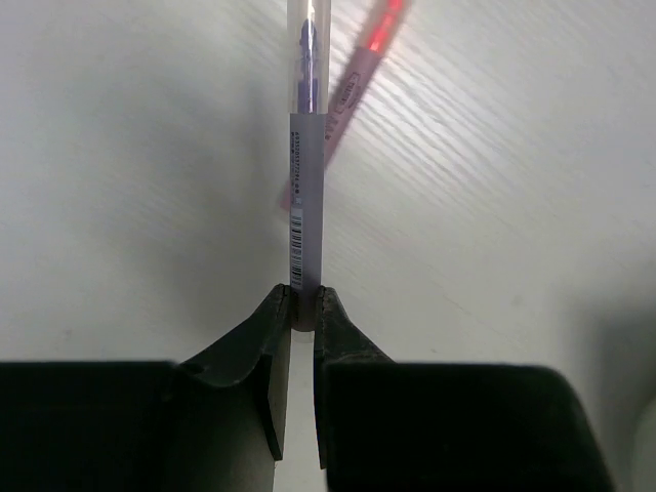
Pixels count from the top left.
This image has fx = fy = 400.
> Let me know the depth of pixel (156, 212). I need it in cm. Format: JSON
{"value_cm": 19}
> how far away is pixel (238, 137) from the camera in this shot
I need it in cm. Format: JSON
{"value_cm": 18}
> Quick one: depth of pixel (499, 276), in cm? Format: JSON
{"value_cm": 21}
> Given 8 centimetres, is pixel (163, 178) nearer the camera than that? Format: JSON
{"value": false}
